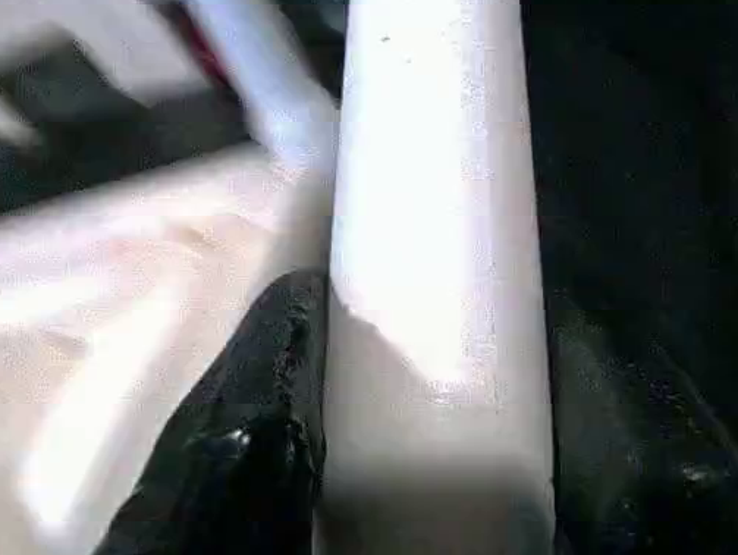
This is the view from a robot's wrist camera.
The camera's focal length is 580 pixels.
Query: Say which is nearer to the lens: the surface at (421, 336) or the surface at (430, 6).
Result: The surface at (421, 336).
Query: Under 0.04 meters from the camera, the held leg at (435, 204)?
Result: No.
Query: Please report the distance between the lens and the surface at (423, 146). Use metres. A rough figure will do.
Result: ~0.11 meters.
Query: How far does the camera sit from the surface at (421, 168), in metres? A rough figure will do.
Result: ~0.11 meters.
